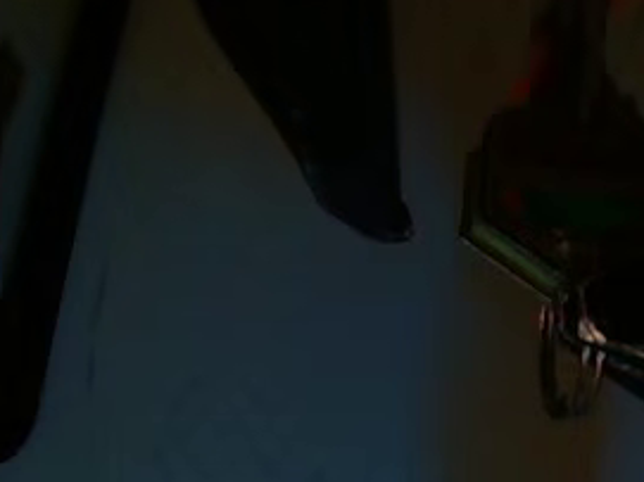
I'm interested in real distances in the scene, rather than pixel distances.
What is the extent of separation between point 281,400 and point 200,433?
0.020 m

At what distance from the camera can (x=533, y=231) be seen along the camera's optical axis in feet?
0.330

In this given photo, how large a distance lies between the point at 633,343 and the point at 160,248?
0.099 m

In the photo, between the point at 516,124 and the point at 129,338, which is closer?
the point at 516,124

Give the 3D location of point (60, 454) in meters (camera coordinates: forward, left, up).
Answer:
(0.148, 0.040, -0.033)

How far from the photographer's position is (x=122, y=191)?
165mm

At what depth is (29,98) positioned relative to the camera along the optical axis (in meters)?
0.154

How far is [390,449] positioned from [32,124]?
3.70 inches

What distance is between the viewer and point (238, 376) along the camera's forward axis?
174mm

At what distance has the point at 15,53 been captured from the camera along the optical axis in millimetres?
154

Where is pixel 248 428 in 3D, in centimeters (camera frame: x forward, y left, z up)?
(17.3, 1.3, -3.4)

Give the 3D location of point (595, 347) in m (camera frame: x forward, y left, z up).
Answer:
(0.091, -0.027, -0.011)

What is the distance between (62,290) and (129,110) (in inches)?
1.36

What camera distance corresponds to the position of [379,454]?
193 millimetres

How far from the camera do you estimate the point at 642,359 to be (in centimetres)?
8.8

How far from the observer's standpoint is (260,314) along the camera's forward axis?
18.0 cm

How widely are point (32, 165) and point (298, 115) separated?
0.258 feet

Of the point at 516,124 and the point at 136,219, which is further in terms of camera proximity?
the point at 136,219

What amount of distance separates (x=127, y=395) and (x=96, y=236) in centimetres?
2.6

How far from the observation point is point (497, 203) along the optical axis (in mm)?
103
